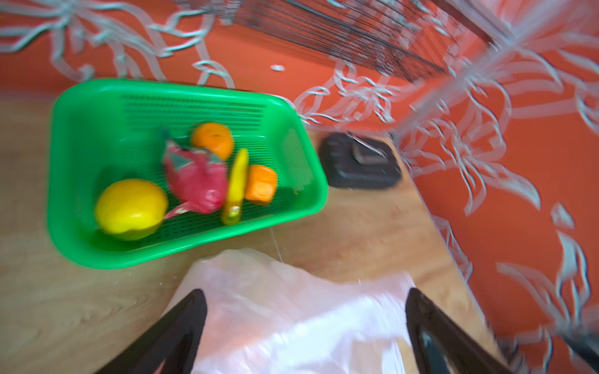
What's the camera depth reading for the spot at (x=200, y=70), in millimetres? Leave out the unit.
419

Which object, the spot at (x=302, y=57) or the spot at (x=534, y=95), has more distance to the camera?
spot at (x=534, y=95)

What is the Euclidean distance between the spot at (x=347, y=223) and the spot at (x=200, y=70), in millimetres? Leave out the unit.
451

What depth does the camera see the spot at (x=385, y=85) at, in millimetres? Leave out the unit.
623

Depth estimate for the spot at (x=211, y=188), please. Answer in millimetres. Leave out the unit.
321

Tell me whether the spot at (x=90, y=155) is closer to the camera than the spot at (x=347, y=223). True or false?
true

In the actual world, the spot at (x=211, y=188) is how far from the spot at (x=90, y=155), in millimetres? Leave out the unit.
174

